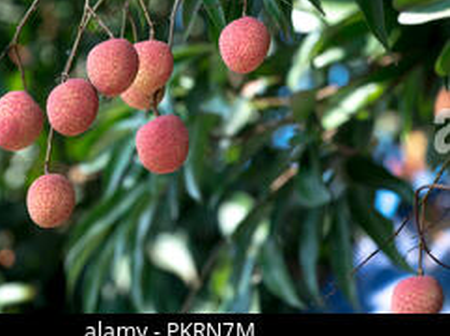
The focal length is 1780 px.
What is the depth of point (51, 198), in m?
1.01
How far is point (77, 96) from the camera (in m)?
1.00
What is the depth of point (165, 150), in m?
1.04
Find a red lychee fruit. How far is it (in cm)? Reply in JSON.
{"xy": [15, 120], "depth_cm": 101.6}
